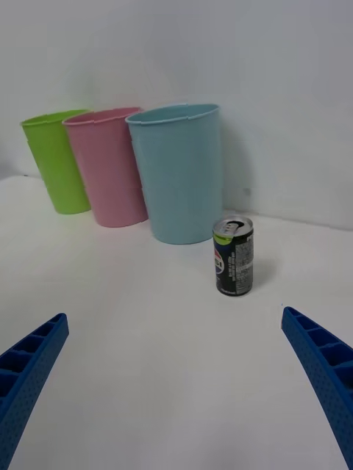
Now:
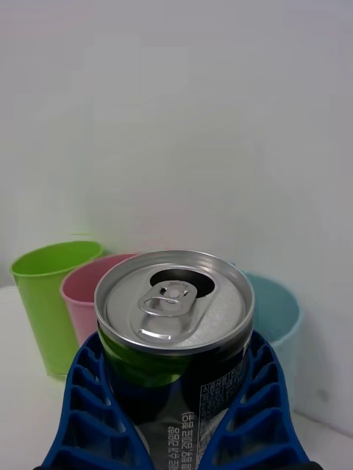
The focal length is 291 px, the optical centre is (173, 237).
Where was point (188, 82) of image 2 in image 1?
out of view
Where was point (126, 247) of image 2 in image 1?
[108, 108]
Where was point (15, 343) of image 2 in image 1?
[27, 202]
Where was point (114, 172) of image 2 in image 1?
[94, 41]
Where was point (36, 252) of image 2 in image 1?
[36, 119]
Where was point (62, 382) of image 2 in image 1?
[68, 215]
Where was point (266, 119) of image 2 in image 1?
out of view
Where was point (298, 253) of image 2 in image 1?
[226, 82]
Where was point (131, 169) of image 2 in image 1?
[107, 35]
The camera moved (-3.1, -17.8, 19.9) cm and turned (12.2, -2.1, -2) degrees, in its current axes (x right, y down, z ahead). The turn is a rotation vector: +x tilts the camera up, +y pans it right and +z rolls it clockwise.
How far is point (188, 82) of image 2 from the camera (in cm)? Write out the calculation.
In image 1: out of view, so can't triangulate
Depth ≈ 37.3 cm
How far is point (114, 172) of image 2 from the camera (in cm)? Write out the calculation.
In image 1: (94, 41)
Lens distortion: too large to triangulate
Depth ≈ 50.0 cm
